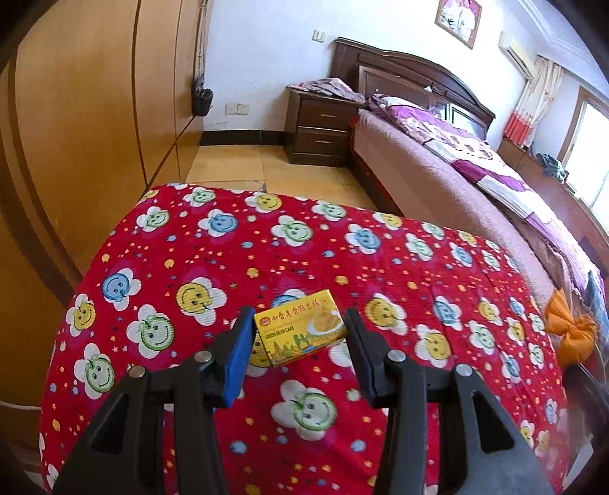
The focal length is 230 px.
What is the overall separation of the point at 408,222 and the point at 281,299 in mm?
195

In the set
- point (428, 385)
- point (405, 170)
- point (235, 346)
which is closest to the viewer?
point (428, 385)

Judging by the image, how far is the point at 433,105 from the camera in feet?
4.97

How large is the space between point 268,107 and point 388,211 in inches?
45.11

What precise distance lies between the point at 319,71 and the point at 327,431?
188.5 centimetres

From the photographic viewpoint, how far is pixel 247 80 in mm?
1291

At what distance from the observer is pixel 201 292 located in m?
0.16

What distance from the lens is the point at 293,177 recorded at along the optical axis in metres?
1.41

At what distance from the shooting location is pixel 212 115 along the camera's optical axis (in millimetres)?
1422

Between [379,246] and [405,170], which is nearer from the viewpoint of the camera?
[379,246]

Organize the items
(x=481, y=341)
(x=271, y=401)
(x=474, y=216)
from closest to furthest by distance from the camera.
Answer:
(x=271, y=401), (x=481, y=341), (x=474, y=216)

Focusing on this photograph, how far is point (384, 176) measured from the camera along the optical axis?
1177 millimetres

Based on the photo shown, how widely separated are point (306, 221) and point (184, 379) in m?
0.20

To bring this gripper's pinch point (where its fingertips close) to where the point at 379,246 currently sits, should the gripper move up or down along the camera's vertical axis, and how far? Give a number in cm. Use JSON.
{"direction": "up", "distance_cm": 4.1}

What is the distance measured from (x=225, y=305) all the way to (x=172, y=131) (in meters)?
0.91

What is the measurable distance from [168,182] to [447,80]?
7.819ft

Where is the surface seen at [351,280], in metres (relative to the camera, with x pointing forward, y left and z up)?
(0.195, -0.043, -0.025)

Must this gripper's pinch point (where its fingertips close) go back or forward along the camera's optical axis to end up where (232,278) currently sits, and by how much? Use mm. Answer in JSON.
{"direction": "forward", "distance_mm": 47}

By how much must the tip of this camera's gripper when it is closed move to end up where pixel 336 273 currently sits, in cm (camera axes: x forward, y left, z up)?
(6.8, -3.0, 1.6)

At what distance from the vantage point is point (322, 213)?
252 mm

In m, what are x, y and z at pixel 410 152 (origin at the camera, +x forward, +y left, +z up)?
(0.968, -0.521, 0.477)

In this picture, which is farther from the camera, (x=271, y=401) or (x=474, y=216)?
(x=474, y=216)

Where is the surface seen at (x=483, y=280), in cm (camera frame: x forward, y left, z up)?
(22.8, -23.0, -3.5)

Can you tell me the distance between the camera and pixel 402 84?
54.56 inches

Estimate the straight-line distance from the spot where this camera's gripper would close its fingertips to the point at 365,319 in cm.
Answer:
6.7

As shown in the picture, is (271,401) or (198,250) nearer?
(271,401)

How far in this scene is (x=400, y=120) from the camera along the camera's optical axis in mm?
1173
